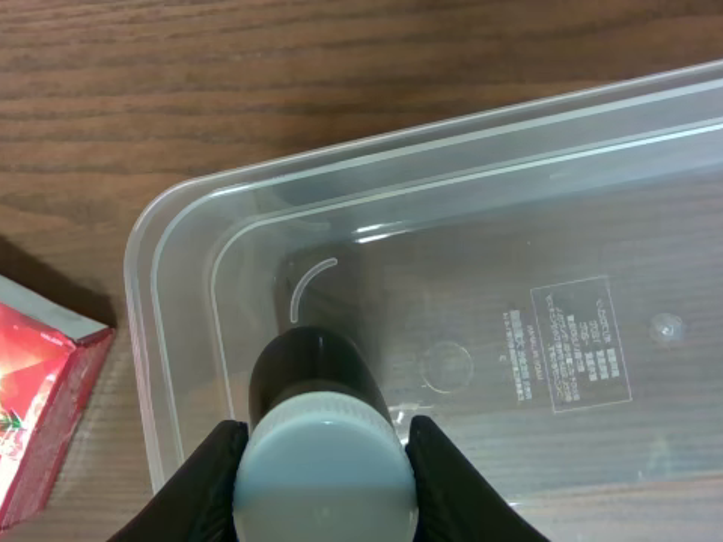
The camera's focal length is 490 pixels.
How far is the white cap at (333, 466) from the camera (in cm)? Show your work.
Real span ≈ 2.7 cm
Edges: (240, 466), (410, 466)
Apparent span = 410 - 240 = 170 px
Distance = focal length * real span / apparent span = 490 * 2.7 / 170 = 7.8 cm
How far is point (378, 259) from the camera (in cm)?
19.8
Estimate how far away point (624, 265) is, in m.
0.188
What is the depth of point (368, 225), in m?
0.199
